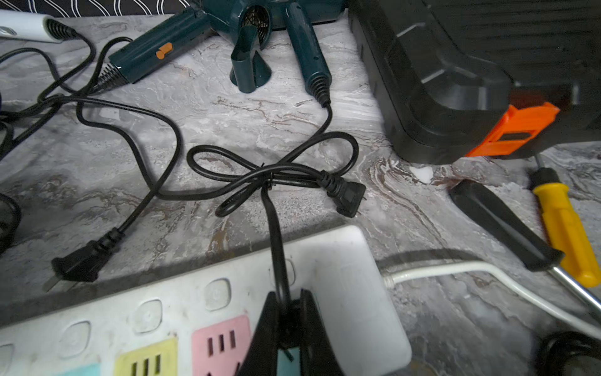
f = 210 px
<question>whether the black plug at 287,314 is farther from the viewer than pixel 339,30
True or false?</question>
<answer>false</answer>
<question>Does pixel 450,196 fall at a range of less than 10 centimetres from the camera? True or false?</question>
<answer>false</answer>
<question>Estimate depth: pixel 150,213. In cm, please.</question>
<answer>Somewhere near 18.5 centimetres.</answer>
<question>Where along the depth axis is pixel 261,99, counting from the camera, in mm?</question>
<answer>Somewhere near 248 millimetres.</answer>
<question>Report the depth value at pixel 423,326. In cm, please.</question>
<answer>It's about 14.3 centimetres away.</answer>
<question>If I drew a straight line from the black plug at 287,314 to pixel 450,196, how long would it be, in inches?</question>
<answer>I get 7.1 inches.</answer>
